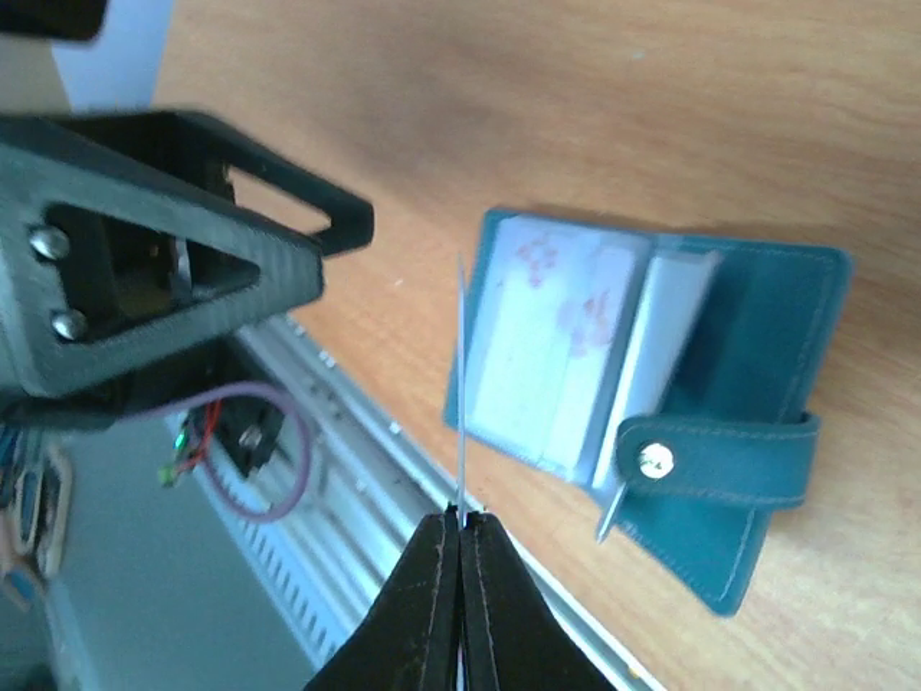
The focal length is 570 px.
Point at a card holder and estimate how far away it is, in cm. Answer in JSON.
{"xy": [721, 459], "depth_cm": 14.1}
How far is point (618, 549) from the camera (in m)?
0.220
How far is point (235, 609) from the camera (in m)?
0.407
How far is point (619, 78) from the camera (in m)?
0.219
